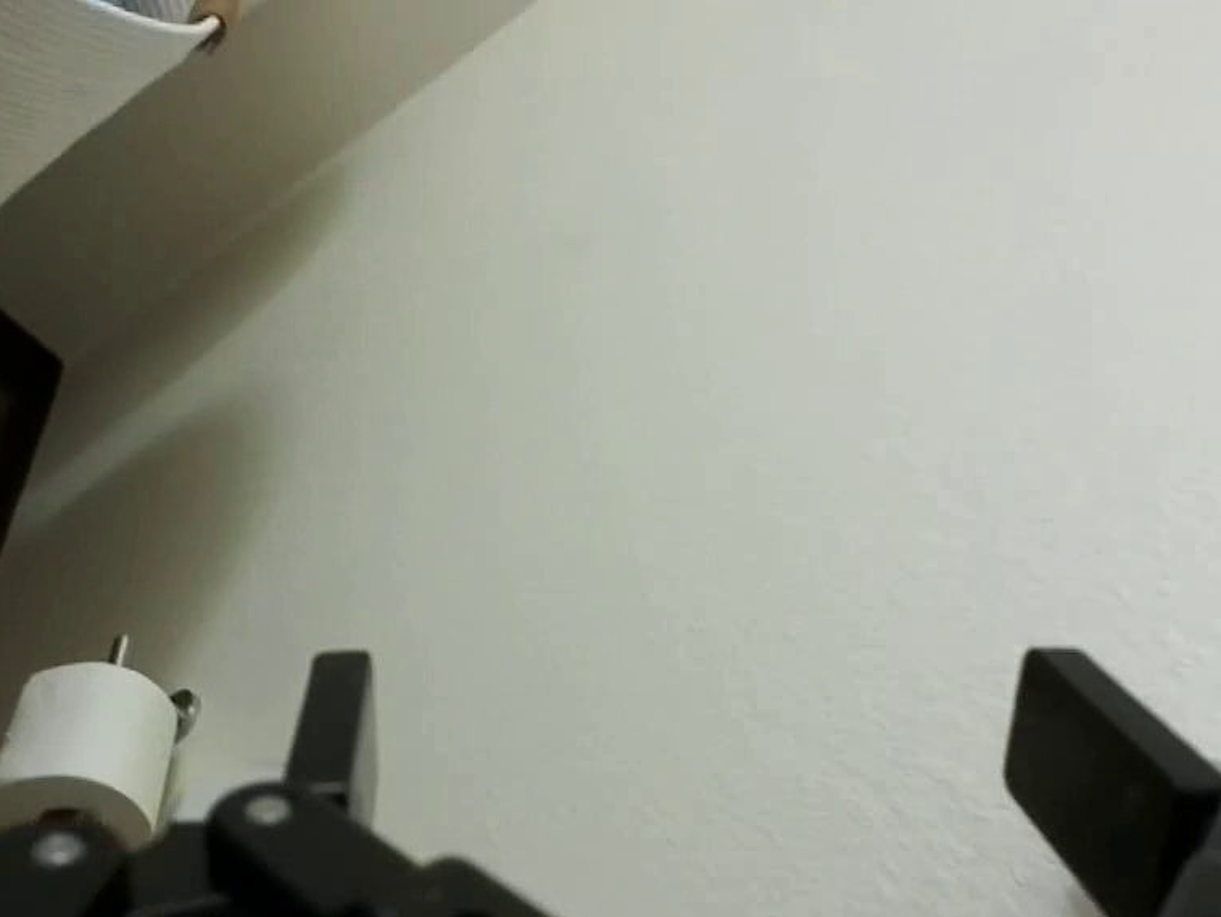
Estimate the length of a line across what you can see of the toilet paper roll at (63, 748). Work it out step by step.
Physical size ≈ 11.6 cm
Edges: (5, 741), (169, 763)
Size in pixels = sqrt((169 - 5)^2 + (763 - 741)^2) = 165 px
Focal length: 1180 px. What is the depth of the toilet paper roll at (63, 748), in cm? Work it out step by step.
Distance from the camera = focal length * physical size / size in pixels = 1180 * 11.6 / 165 = 83.0 cm
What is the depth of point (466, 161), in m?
1.287
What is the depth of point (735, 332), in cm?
82.8
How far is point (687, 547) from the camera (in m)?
0.738
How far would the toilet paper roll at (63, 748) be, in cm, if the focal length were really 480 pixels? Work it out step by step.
Distance from the camera = focal length * physical size / size in pixels = 480 * 11.6 / 165 = 33.7 cm
